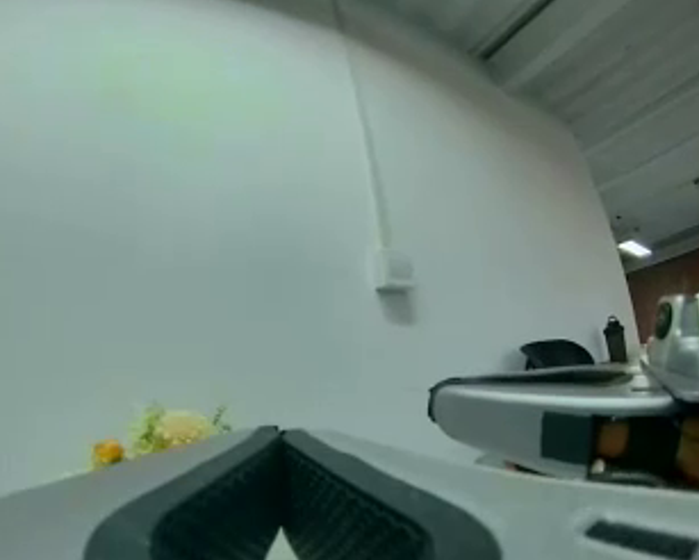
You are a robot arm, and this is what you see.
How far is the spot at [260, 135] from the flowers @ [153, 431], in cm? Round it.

63

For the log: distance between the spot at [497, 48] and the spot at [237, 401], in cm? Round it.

203

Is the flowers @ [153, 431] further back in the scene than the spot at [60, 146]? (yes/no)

no

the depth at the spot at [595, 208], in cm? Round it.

178

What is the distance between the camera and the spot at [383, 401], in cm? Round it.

67

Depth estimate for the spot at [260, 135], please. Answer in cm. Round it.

70

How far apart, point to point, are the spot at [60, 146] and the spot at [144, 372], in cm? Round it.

44

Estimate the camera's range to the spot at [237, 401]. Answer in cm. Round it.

53

